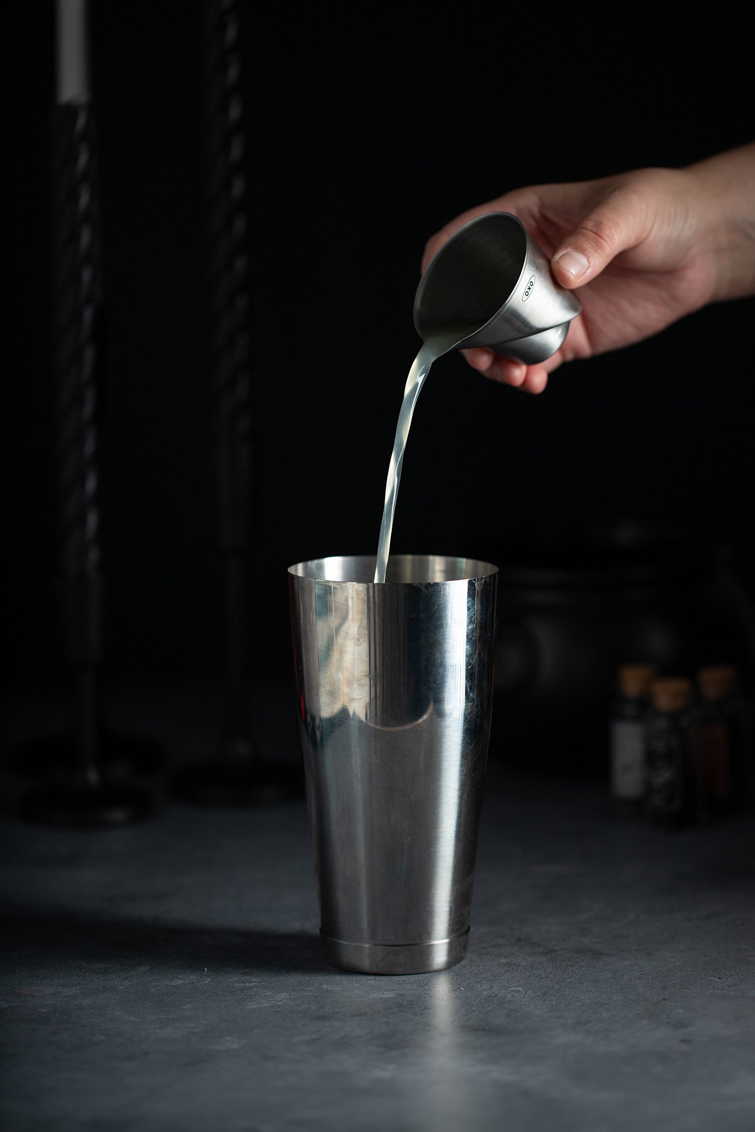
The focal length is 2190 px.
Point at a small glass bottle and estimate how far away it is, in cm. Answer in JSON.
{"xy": [630, 739], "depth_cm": 107.6}
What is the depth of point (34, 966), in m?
0.889
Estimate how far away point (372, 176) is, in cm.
137.7
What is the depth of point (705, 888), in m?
0.975
